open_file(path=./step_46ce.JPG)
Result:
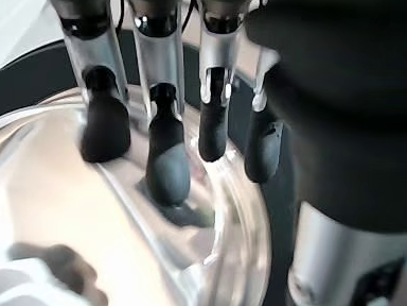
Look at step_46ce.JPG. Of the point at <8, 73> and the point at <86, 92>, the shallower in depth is the point at <86, 92>.
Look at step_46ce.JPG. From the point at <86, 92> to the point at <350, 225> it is 105mm.
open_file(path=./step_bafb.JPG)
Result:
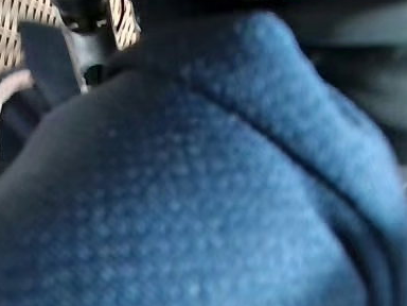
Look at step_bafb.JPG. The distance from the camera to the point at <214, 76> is 52mm.
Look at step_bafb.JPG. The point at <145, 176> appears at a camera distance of 48mm.
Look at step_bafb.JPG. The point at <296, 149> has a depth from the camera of 52mm.
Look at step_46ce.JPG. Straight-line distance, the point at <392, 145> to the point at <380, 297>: 45mm.
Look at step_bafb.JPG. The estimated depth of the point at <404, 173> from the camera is 69mm.
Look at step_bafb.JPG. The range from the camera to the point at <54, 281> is 42mm.
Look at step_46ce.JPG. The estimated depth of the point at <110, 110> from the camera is 131mm.
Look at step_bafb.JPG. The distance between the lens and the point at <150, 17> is 75mm.
